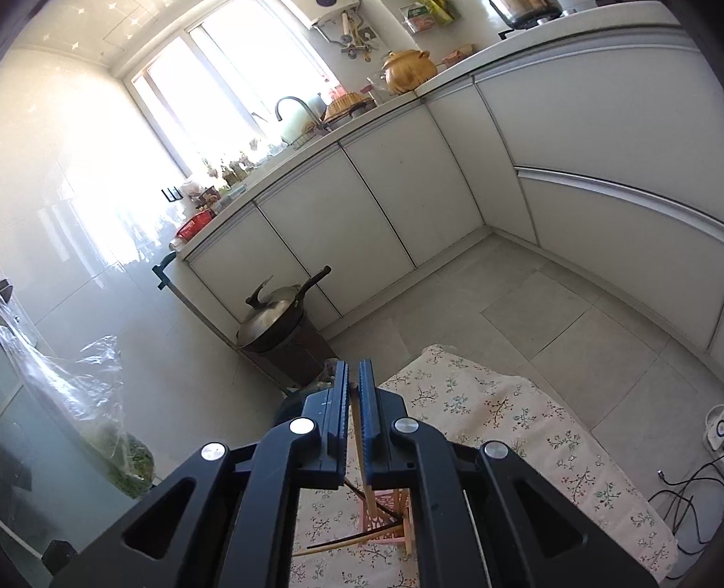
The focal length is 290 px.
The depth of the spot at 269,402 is 1.066 metres.
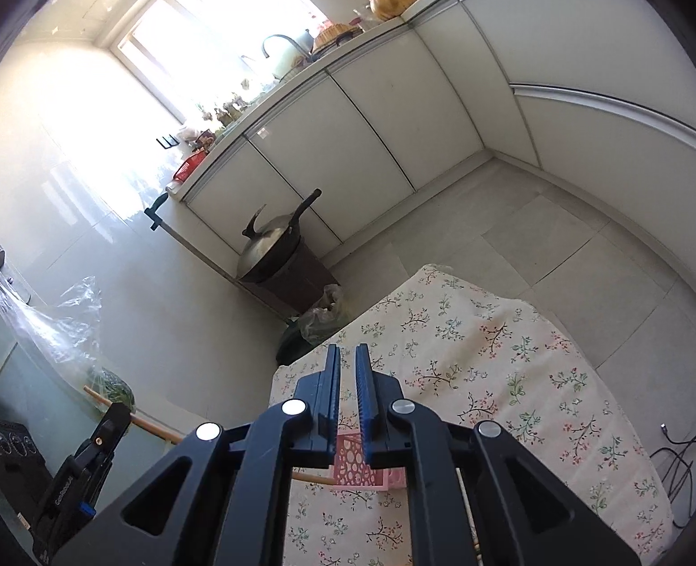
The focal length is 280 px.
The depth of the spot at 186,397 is 0.590 metres.
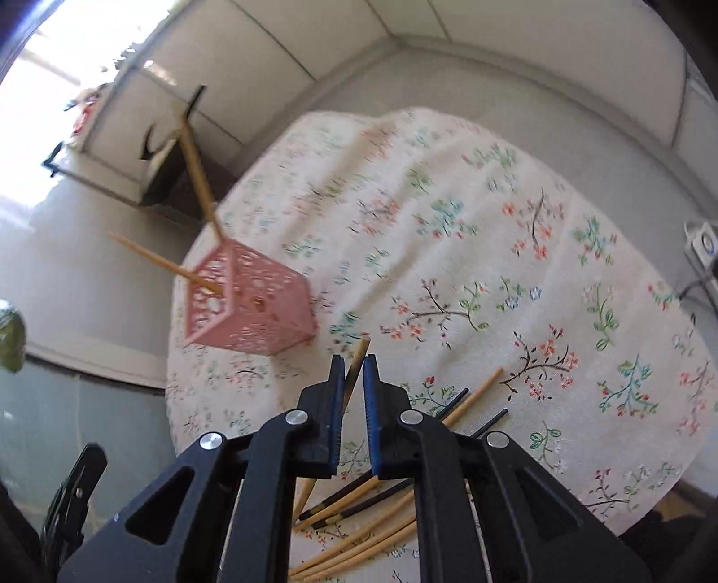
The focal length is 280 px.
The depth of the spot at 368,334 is 0.219 metres.
